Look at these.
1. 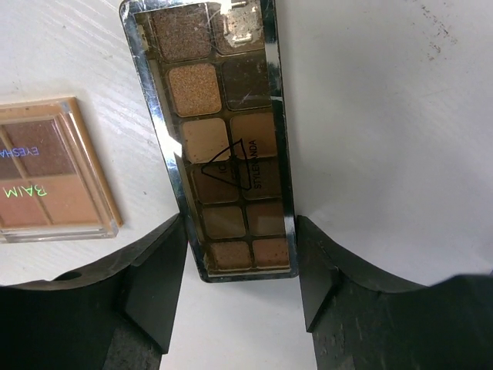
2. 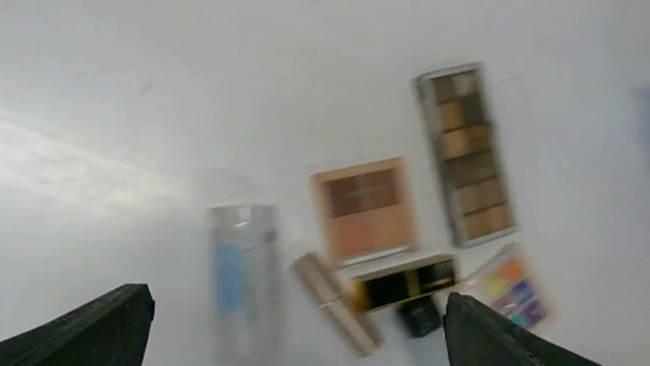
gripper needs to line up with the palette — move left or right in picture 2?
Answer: right
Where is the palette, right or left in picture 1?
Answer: left
